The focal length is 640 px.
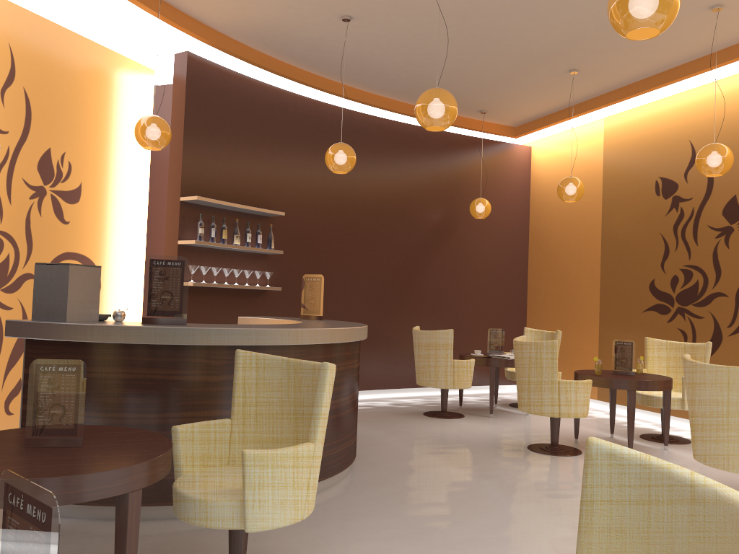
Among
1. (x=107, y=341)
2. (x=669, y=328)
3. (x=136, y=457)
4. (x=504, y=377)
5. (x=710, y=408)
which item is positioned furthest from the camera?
(x=504, y=377)

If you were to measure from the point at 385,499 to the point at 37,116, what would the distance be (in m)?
4.63

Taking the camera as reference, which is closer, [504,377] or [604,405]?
[604,405]

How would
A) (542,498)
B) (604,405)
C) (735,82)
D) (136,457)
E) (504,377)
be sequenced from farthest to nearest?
1. (504,377)
2. (604,405)
3. (735,82)
4. (542,498)
5. (136,457)

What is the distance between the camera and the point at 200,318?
6.79m

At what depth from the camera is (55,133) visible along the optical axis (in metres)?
6.07

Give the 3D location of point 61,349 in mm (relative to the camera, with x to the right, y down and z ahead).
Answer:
(-1743, 411, 3625)

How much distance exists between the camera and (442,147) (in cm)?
925

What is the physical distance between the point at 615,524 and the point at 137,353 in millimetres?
2952

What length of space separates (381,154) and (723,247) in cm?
430

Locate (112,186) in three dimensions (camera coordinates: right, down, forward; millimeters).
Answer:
(-2689, -949, 6708)

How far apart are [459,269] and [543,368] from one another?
394 centimetres

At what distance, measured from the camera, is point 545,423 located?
7135mm

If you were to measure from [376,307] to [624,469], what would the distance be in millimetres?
7376

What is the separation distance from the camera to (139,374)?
142 inches

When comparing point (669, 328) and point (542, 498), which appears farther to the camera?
point (669, 328)

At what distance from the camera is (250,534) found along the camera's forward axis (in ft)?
11.4

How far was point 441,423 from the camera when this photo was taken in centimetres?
694

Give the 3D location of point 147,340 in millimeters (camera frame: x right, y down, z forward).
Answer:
(-1238, 352, 3570)

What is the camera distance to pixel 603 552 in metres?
1.27

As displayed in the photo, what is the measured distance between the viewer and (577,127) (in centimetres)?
907

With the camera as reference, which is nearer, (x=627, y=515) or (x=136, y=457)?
(x=627, y=515)

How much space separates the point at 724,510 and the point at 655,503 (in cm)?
15
